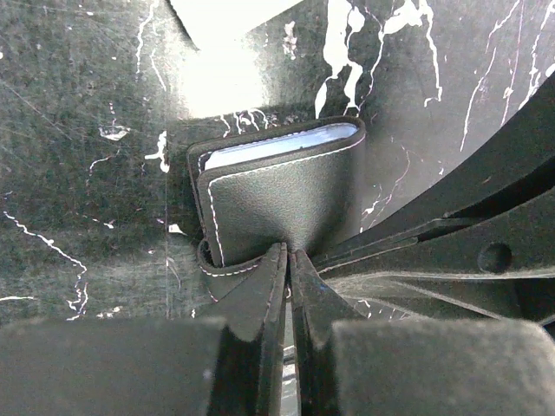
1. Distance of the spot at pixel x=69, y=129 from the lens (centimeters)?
About 12.8 centimeters.
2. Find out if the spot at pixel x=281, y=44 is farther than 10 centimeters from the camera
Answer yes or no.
Yes.
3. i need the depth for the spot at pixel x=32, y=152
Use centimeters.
About 12.7 centimeters.
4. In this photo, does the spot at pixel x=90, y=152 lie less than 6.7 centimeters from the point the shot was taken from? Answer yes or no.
No.
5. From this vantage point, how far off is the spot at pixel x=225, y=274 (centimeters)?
About 15.6 centimeters.
